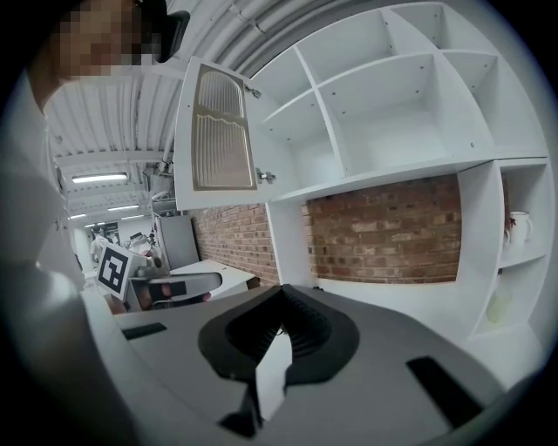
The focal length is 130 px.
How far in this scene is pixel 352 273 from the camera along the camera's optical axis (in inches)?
24.27

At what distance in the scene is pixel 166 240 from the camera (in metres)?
1.635

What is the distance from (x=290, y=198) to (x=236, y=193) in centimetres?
18.5

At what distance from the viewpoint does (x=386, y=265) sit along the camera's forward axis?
507mm

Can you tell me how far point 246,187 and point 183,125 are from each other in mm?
273

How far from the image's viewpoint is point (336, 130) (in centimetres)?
34.6

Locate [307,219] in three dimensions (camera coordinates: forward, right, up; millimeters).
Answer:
(739, 149, 0)

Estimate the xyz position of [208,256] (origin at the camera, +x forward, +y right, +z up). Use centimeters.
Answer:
(183.1, -110.8, -56.2)

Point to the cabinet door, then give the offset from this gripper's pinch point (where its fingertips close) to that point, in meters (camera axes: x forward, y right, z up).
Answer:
(219, 131), offset (0.253, -0.195, 0.340)

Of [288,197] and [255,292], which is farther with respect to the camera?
[288,197]

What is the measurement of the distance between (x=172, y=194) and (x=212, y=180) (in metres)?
3.750

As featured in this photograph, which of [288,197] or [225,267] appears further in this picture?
[225,267]

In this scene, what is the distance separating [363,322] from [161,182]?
3.954 meters

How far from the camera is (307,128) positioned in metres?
0.516

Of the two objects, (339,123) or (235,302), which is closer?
(235,302)

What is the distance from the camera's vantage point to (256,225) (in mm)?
1024

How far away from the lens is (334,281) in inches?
24.27

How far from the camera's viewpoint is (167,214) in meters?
2.257
